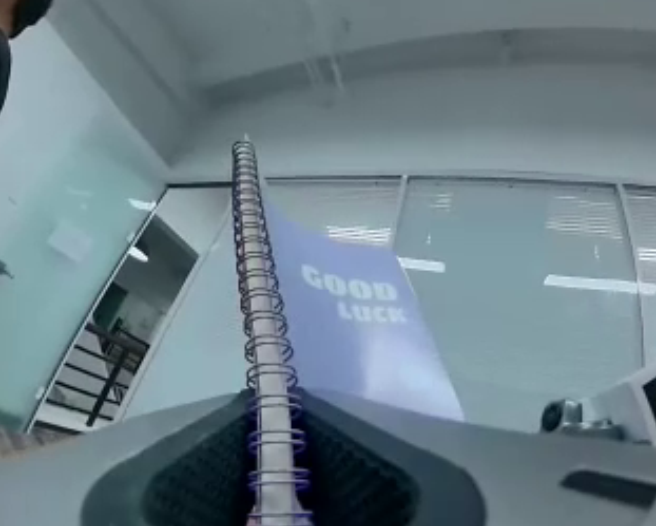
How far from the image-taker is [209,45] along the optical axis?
224.4cm

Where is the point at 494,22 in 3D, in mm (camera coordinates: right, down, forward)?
(1080, -1411, 1572)

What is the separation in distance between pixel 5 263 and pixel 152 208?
3.922 ft

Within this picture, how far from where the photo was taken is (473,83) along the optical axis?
181.5cm

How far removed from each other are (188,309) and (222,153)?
1316 millimetres

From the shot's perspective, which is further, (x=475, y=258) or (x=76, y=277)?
(x=76, y=277)

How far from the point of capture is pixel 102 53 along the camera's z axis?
5.617 ft

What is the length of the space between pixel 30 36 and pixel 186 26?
1.305 metres

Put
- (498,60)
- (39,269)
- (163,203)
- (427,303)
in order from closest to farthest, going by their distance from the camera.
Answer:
(427,303) → (39,269) → (498,60) → (163,203)

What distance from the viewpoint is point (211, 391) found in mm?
1346

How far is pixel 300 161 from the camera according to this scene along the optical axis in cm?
194.9

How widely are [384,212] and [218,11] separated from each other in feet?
6.822

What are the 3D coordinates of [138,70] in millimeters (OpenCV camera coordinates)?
(-1512, -1576, 2023)

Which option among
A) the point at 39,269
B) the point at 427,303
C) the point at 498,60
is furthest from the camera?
the point at 498,60

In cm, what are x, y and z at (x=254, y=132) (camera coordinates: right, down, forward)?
(-55.7, -102.4, 230.6)

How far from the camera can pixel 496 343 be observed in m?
1.128

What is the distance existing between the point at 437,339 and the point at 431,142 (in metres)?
1.069

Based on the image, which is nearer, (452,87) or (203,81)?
(452,87)

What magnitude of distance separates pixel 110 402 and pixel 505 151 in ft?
11.559

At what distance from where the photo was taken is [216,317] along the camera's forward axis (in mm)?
1557

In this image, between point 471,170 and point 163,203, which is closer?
point 471,170

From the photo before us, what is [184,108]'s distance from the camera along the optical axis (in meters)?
2.520

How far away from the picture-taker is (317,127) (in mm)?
2072
